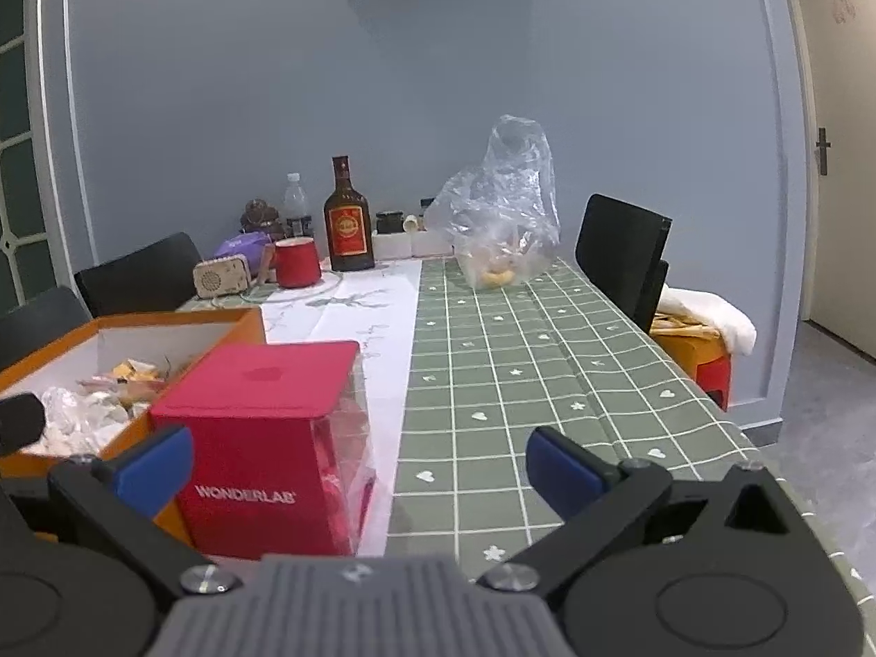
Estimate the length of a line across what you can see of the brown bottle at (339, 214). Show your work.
Physical size ≈ 9.6 cm
Edge pixels: (324, 216), (368, 211)
Size in the image = √((368 - 324)² + (216 - 211)²) = 44 px
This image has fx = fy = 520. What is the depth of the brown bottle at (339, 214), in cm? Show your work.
Depth = focal length · physical size / size in the image = 520 · 9.6 / 44 = 113.5 cm
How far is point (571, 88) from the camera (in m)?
1.15
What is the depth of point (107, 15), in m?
1.19
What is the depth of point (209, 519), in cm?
31.3
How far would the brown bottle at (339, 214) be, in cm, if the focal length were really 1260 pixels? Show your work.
Depth = focal length · physical size / size in the image = 1260 · 9.6 / 44 = 274.9 cm
